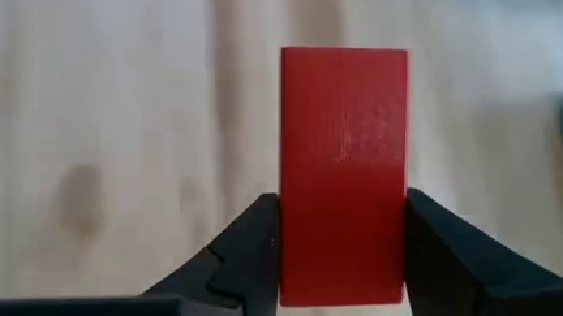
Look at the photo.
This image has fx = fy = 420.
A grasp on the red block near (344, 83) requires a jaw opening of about 0.028 m.
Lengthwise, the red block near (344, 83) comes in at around 0.058 m.
